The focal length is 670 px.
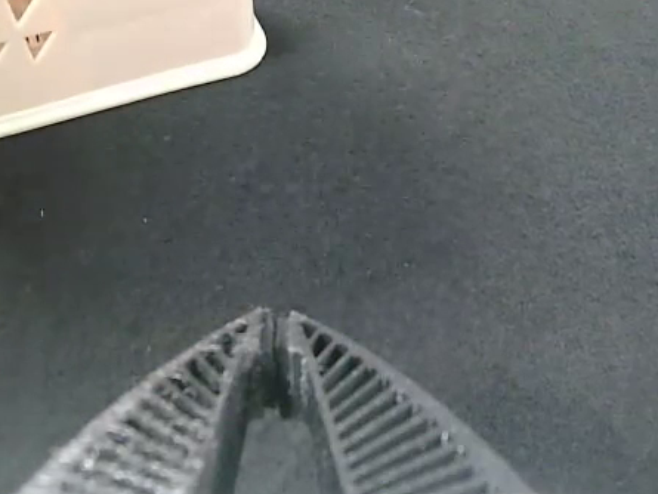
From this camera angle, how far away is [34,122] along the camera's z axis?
0.277 meters

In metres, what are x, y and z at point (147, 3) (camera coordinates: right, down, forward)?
(-0.074, -0.099, 0.268)

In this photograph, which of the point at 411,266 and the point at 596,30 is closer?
the point at 411,266

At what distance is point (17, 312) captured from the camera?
22.6 centimetres

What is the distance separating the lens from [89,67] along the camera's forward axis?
0.275 m

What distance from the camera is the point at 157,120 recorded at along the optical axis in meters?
0.275

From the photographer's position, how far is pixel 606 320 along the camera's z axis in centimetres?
22.6

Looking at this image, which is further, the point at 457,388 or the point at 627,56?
the point at 627,56

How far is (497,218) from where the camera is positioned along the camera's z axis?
25.0 cm

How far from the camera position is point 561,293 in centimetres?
23.2

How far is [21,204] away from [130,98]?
67mm

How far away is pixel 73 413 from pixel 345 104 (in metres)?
0.159

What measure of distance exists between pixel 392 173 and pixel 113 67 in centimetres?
12.7

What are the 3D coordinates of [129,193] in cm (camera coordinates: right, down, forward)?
(-7.6, -2.1, 25.4)

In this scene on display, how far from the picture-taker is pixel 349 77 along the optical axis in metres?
0.291

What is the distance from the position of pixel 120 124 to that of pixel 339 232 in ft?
0.341

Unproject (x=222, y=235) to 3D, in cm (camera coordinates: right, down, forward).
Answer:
(-3.9, -0.4, 24.4)

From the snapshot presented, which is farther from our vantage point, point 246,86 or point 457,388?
point 246,86

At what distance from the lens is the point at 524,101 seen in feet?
0.933

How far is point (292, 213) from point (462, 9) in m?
0.143

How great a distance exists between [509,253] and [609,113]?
0.089m
